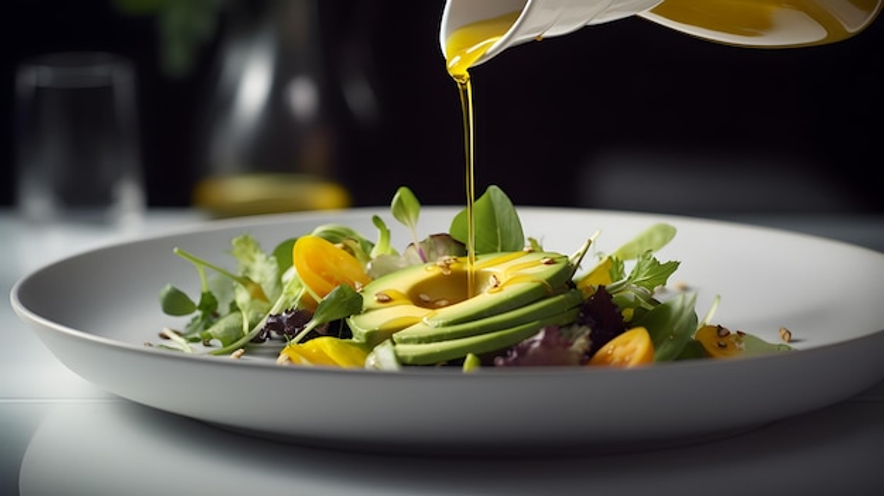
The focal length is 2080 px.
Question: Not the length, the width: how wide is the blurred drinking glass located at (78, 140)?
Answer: ~2.9 in

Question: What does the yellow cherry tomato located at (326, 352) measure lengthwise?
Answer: ~1.3 in

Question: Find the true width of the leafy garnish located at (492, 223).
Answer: ~1.1 in

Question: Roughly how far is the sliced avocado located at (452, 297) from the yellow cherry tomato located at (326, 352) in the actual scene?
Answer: ~2.6 in

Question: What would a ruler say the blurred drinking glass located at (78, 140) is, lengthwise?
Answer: ~4.0 in

